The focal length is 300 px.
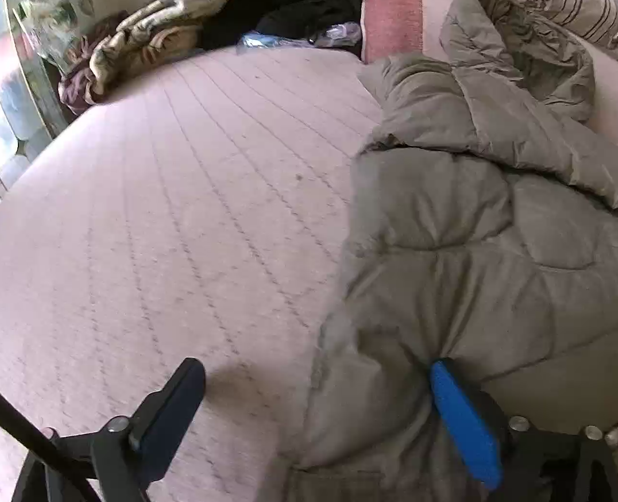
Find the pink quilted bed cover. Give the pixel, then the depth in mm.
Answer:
(165, 226), 181 mm

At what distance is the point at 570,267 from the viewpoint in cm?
11.3

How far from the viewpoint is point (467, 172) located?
15.4cm

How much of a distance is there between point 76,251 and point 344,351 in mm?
204

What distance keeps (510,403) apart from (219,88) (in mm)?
436

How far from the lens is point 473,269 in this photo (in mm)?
113

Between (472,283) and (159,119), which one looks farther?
(159,119)

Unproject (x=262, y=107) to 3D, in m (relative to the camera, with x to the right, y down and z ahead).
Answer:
(-0.051, -0.159, 0.298)

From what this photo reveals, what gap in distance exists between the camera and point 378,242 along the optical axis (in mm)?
120

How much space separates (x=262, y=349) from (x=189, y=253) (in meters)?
0.075

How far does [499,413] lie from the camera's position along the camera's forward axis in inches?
2.38

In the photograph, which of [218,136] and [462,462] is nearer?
[462,462]

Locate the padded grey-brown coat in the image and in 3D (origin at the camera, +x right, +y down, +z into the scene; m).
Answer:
(487,264), at (0.080, 0.004, 0.116)

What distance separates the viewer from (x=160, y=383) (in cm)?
11.3

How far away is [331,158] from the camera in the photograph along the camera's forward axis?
226 mm

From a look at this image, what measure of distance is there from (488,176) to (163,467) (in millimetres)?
210

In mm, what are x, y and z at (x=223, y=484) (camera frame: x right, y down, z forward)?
(-35, 90, 85)

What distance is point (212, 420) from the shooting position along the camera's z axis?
0.340 feet

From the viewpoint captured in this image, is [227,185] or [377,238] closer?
[377,238]
